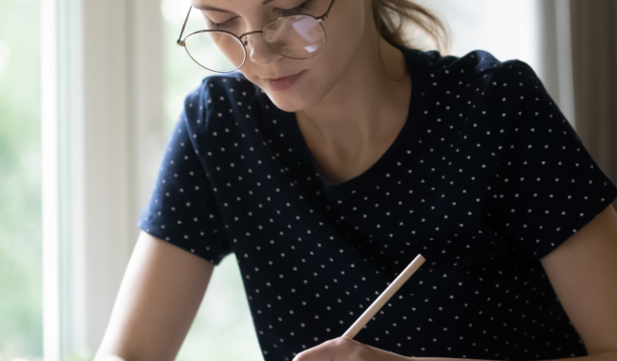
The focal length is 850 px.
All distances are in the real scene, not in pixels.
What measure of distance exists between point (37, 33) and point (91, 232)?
53 cm

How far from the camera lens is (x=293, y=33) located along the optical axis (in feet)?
3.20

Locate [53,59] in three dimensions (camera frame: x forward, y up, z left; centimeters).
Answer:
(212, 31, 65)

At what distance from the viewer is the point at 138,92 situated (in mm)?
2154

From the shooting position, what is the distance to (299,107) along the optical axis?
3.44 feet

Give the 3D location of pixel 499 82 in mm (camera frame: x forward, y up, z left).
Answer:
(1092, 127, -246)

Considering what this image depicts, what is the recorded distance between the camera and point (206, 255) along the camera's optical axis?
3.86 ft

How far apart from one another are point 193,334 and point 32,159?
2.06 feet

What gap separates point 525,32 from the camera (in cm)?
217

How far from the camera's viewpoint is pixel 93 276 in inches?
82.7

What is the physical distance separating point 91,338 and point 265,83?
126 centimetres

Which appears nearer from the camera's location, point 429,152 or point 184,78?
point 429,152

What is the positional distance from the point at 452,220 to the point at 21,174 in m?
1.36

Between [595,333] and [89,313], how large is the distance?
1.42 meters

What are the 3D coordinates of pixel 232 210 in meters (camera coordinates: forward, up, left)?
(1.18, -0.04, 0.11)

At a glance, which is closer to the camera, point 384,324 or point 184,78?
point 384,324

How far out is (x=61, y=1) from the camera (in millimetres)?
2125

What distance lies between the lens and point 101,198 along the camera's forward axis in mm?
2124

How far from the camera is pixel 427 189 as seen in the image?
111cm

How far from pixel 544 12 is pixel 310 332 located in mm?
1279

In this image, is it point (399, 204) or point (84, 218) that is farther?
point (84, 218)
